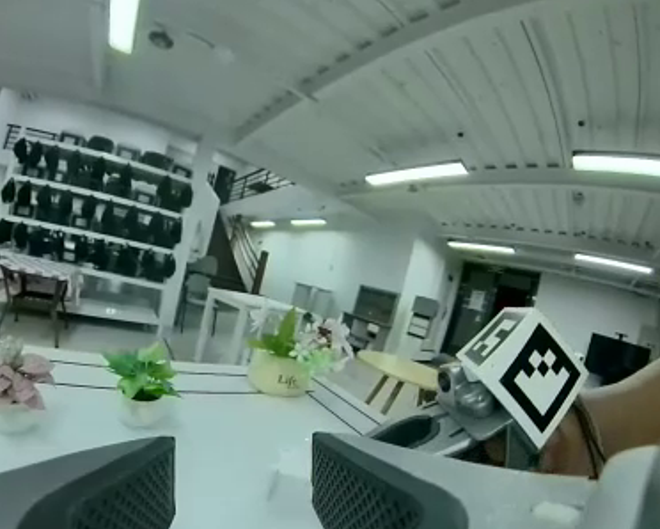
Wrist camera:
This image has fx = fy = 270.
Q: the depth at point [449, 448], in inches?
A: That's 6.1 inches.
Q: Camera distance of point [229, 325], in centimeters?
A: Depth: 414.8 centimeters.
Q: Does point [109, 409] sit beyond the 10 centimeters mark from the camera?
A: Yes
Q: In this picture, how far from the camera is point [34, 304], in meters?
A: Somewhere near 1.406 meters.
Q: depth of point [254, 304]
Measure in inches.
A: Approximately 85.2 inches.
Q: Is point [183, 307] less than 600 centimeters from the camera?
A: Yes
